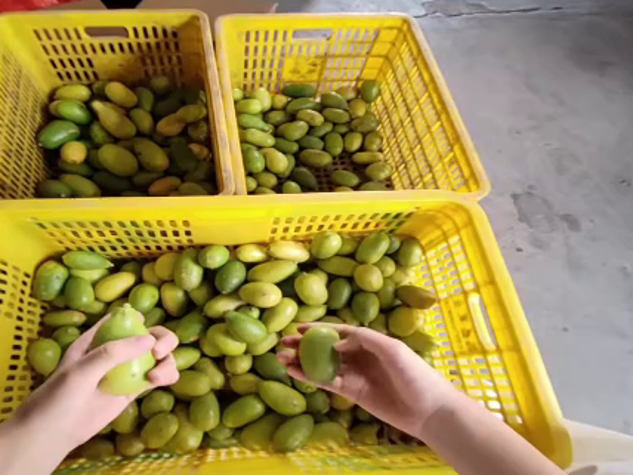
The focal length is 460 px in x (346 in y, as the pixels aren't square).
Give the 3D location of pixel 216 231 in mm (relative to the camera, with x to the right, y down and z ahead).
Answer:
(-139, -12, 619)

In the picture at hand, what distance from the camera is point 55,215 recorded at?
52.8cm

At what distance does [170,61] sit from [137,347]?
775 millimetres

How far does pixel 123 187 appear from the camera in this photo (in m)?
0.812

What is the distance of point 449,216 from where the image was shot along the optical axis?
0.615m

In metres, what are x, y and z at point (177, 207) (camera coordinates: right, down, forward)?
(-0.179, -0.051, 0.574)

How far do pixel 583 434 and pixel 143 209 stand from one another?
57.0 centimetres

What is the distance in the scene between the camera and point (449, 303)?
0.647 metres

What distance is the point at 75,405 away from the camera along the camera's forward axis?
28.0 cm

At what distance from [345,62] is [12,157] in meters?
0.650

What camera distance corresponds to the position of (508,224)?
3.101ft

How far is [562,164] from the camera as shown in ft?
3.445

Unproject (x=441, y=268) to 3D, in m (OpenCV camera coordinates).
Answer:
(0.170, 0.057, 0.666)

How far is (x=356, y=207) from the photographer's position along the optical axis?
59.7 centimetres

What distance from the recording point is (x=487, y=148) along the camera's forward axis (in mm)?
1029
